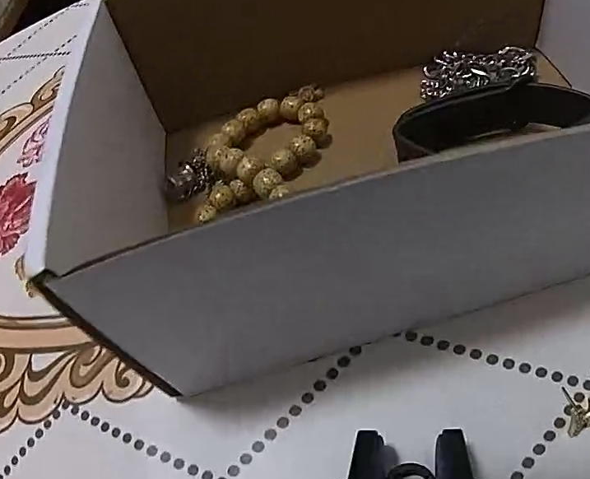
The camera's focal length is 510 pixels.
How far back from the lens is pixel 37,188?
100 millimeters
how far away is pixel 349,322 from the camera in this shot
128 millimeters
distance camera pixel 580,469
107 millimeters
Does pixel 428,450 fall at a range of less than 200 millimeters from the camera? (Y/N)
Y
